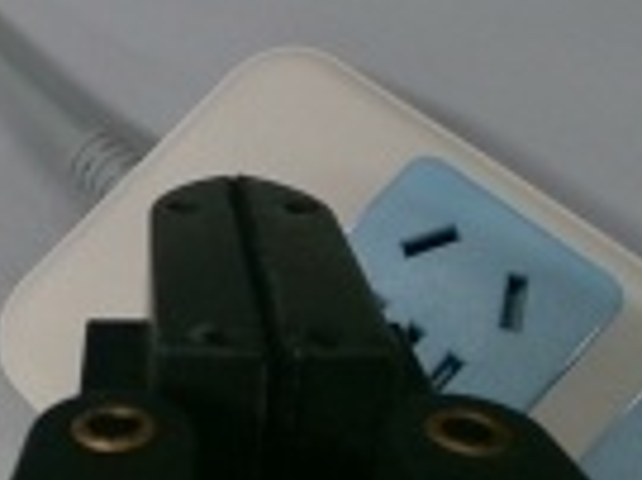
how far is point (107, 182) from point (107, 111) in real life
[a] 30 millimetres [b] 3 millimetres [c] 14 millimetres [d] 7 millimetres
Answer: [a] 30 millimetres
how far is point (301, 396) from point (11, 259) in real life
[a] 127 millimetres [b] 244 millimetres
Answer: [a] 127 millimetres
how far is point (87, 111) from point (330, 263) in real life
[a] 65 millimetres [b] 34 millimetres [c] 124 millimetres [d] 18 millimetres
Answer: [c] 124 millimetres
